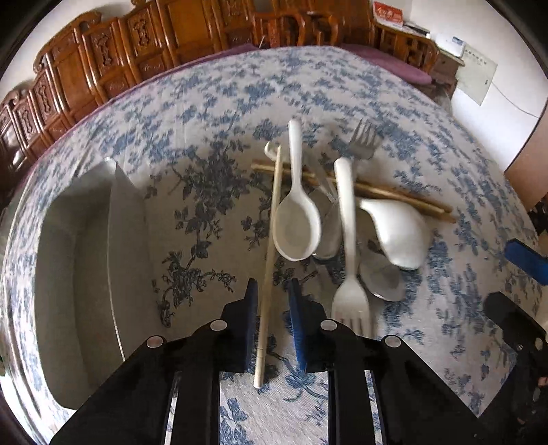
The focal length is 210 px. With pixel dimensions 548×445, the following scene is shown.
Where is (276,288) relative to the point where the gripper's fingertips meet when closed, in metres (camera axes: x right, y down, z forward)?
(0.002, 0.004, 0.012)

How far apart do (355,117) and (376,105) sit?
70 millimetres

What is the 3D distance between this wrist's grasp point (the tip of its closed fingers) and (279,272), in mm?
19

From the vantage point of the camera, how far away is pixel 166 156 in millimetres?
215

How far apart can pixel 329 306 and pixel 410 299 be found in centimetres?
6.7

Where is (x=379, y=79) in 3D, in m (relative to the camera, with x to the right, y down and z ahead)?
(0.221, -0.321, 0.312)

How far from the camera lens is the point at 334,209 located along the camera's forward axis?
16.1 centimetres

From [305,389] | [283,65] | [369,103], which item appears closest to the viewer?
[305,389]

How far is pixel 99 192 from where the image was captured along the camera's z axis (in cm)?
16.4

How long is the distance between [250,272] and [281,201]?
6.4 cm

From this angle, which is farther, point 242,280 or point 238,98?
point 238,98

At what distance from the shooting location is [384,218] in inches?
5.53

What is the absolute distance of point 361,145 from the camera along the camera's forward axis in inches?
8.10

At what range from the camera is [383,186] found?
0.178 m

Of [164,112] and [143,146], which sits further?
[164,112]

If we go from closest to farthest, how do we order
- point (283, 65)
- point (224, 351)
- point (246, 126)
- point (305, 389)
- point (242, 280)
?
1. point (224, 351)
2. point (305, 389)
3. point (242, 280)
4. point (246, 126)
5. point (283, 65)

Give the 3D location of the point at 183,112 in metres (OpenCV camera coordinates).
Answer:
(-0.138, -0.184, 0.262)

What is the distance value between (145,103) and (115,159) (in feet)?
0.580

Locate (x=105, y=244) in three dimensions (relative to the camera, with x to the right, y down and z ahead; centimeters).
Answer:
(-16.9, 1.2, 16.2)

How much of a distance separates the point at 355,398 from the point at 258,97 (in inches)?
13.15

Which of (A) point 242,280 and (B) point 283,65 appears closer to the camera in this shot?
(A) point 242,280

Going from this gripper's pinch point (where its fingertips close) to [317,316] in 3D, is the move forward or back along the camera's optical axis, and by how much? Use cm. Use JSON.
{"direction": "back", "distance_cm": 4.5}

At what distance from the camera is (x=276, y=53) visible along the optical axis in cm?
39.3

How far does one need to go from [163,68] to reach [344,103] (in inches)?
41.77

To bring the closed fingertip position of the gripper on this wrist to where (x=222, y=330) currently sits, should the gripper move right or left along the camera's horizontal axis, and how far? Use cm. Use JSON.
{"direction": "left", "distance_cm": 2.0}

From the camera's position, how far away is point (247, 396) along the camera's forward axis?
0.354 feet

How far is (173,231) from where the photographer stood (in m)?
0.168
